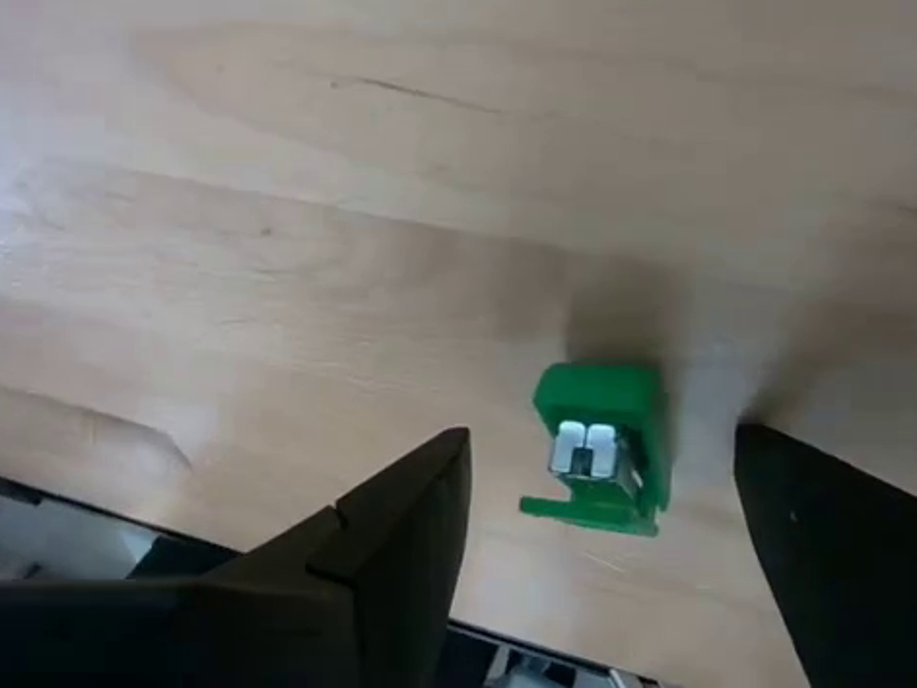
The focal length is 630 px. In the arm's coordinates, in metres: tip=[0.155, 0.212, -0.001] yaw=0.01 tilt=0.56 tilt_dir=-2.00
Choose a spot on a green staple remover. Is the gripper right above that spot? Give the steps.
Green staple remover: at (597, 446)
Spot straight below the gripper: (604, 450)
Error right in the image ≈ -0.001 m
Error up in the image ≈ 0.009 m
Image right, in the arm's axes = (cos(yaw), sin(yaw)) = (cos(0.01), sin(0.01)) = (1.000, 0.010)
Image up, in the arm's axes = (-sin(yaw), cos(yaw)) = (-0.010, 1.000)
Move = error right * image right + error up * image up = -0.001 * (1.000, 0.010) + 0.009 * (-0.010, 1.000) = (-0.001, 0.009) m
New position = tip + move = (0.155, 0.212) + (-0.001, 0.009) = (0.154, 0.221) m
Length of the move = sqrt((-0.001)^2 + 0.009^2) = 0.009 m
Lined up (within 0.02 m)? 0.009 < 0.02, so yes
